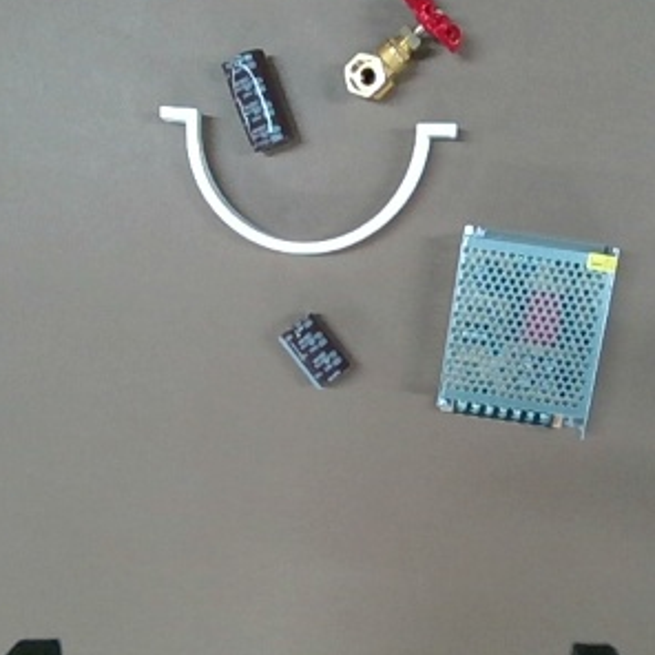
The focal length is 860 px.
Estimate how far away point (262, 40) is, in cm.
57.9
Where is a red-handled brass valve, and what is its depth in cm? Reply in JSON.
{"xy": [370, 78], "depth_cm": 56.6}
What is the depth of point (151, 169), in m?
0.60
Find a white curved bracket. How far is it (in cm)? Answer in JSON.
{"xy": [178, 113], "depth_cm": 56.9}
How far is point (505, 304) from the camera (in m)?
0.56
